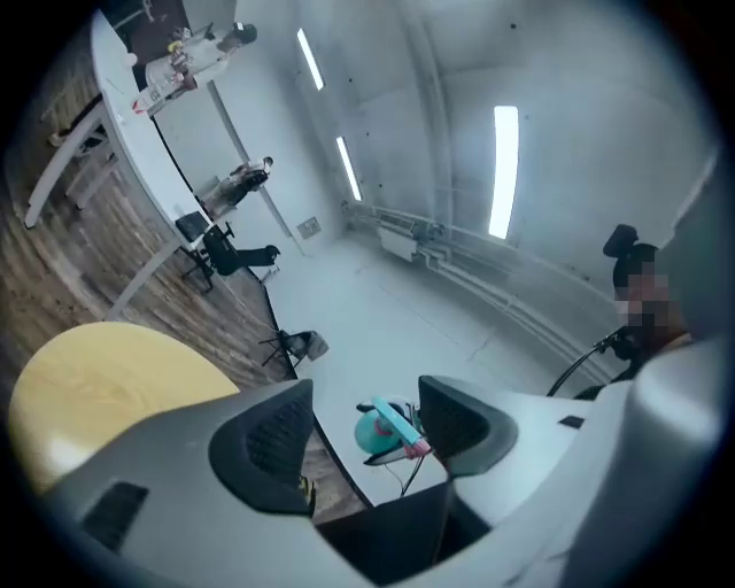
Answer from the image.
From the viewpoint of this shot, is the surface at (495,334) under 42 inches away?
no

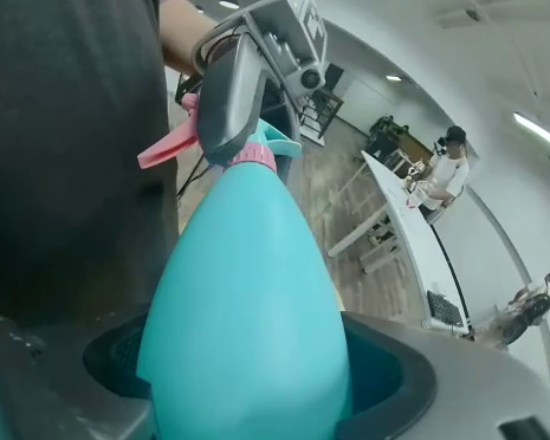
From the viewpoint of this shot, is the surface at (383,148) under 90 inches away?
no

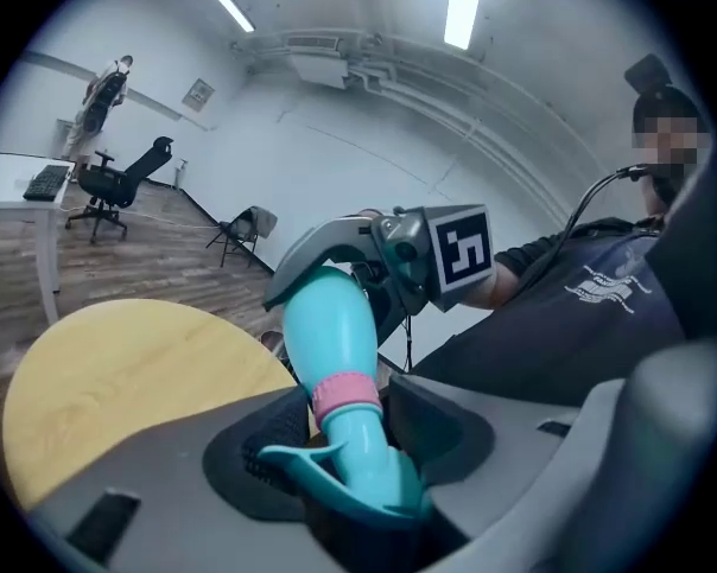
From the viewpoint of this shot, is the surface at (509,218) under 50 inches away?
no

